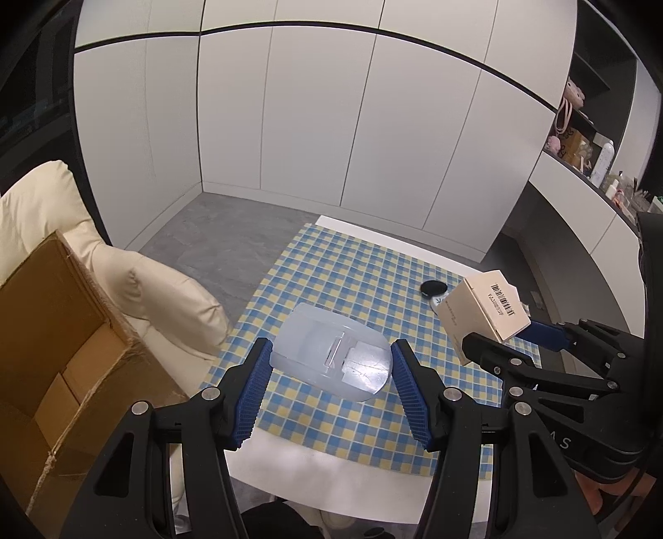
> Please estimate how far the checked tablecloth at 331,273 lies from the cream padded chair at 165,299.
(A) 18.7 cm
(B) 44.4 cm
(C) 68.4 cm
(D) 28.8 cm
(D) 28.8 cm
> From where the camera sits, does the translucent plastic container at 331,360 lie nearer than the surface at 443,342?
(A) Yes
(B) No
(A) Yes
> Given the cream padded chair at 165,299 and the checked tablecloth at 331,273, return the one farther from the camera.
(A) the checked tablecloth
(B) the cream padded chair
(A) the checked tablecloth
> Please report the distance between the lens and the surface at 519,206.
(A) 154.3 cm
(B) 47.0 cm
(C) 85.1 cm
(A) 154.3 cm
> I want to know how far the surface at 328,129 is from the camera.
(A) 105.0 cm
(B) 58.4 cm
(A) 105.0 cm
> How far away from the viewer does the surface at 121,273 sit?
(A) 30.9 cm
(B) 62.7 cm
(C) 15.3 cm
(A) 30.9 cm
